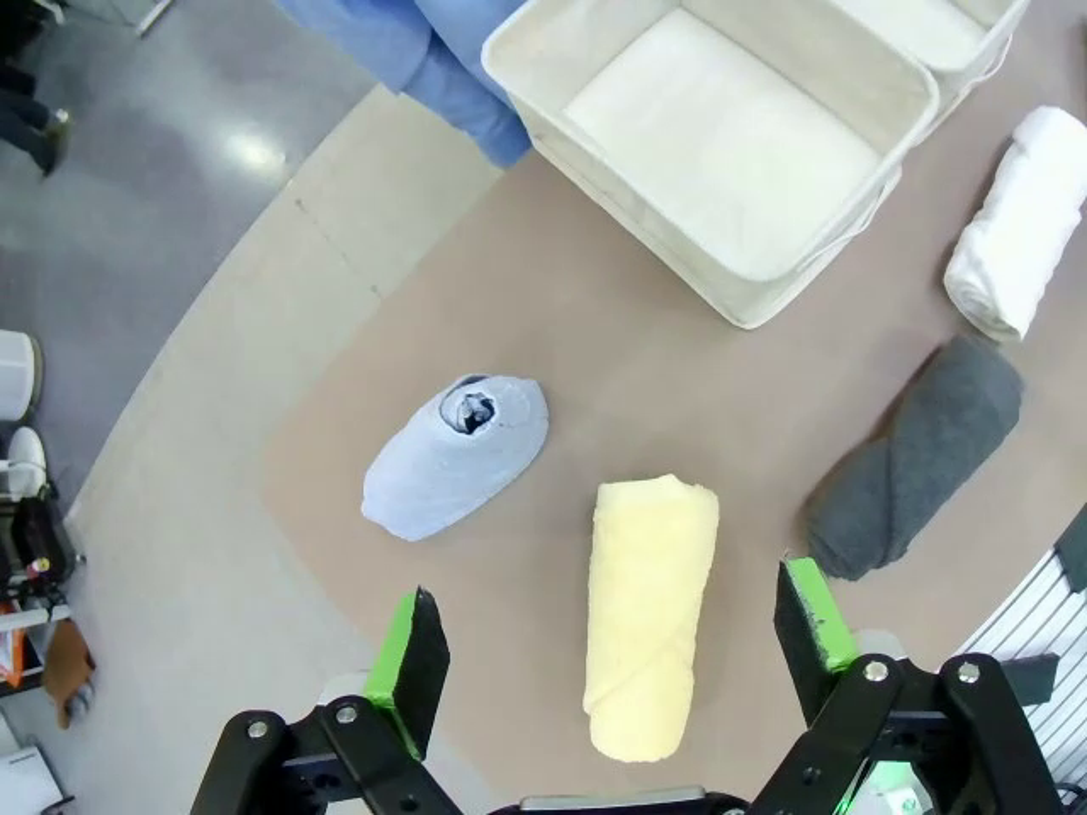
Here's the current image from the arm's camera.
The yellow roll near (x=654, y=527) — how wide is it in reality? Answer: roughly 0.081 m
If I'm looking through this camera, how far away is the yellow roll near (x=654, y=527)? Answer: roughly 0.426 m
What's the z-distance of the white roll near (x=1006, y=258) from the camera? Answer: roughly 0.356 m
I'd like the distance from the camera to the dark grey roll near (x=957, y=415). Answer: roughly 0.367 m
